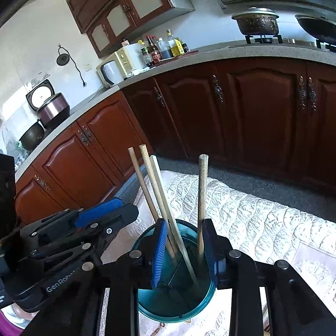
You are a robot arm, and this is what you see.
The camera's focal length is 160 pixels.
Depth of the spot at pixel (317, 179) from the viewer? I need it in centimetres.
58.6 centimetres, roughly.
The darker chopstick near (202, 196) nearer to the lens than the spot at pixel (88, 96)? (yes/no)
Yes.
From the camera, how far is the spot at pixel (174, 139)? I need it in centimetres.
The camera is 118.9 centimetres from the spot at pixel (174, 139).
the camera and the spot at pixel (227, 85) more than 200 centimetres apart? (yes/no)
No.
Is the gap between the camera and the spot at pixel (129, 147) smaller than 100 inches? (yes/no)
Yes.
